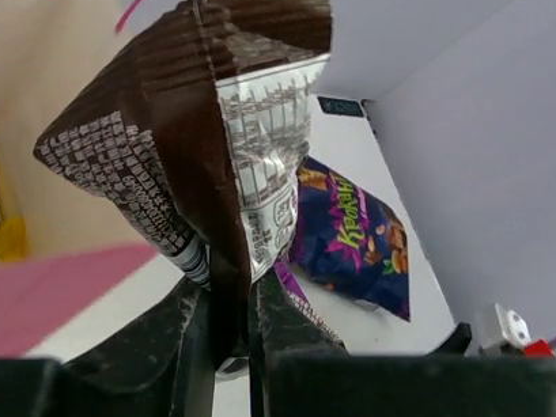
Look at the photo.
**Question:** Does the spot at pixel (x=6, y=186) appear closer to the camera than the spot at pixel (x=415, y=213) in this picture?
(1) Yes
(2) No
**Answer:** (1) Yes

**Question:** does the spot at pixel (x=345, y=232) sit closer to the lens than the spot at pixel (x=506, y=235) does
(1) Yes
(2) No
**Answer:** (1) Yes

**Question:** How far away does the spot at pixel (x=309, y=329) sit from the point where this was shot?
(1) 134 millimetres
(2) 94 millimetres
**Answer:** (2) 94 millimetres

**Question:** How far apart are the spot at pixel (x=415, y=213) and the spot at pixel (x=36, y=98) in real space, point to point?
(1) 366 millimetres
(2) 2623 millimetres
(3) 1360 millimetres
(4) 706 millimetres
**Answer:** (4) 706 millimetres

**Question:** What's the as-the-crow-flies distance from the spot at pixel (x=416, y=314) to the spot at pixel (x=345, y=232)?
(1) 387 millimetres
(2) 217 millimetres
**Answer:** (2) 217 millimetres

